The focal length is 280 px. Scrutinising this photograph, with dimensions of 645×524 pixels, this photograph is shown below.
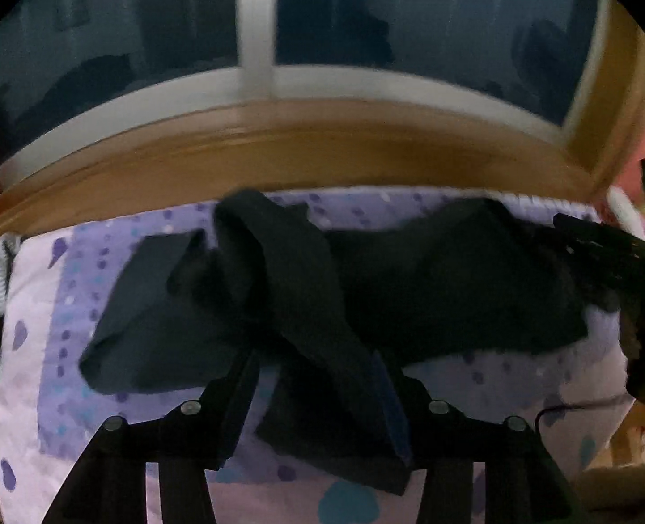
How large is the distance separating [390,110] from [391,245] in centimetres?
20.4

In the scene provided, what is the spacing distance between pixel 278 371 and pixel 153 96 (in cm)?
38.6

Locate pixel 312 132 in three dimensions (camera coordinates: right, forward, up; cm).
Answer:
(-1.0, 27.1, 13.8)

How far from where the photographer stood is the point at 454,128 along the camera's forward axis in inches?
12.62

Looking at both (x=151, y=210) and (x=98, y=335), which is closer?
(x=98, y=335)

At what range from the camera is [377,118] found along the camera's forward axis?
0.30 m

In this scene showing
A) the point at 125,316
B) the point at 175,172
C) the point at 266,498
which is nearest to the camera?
the point at 266,498

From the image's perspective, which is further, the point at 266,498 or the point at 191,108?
the point at 191,108

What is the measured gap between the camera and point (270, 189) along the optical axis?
301mm

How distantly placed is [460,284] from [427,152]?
177mm

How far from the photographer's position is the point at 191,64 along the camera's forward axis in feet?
0.89

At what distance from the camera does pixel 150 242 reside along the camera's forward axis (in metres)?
0.24

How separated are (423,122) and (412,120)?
0.02m

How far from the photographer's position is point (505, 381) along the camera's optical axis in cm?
18.8

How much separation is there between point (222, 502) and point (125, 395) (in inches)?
4.37

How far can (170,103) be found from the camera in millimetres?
294

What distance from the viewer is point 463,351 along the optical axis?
0.20 metres

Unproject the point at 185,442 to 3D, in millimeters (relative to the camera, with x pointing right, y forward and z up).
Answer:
(-38, 57, -49)

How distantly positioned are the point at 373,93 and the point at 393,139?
0.373ft

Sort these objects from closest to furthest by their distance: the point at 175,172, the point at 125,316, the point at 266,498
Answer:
the point at 266,498 → the point at 125,316 → the point at 175,172

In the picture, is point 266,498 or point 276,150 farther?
point 276,150

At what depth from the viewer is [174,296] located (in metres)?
0.20

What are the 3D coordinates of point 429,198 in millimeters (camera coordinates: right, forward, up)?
(135, 326, 82)
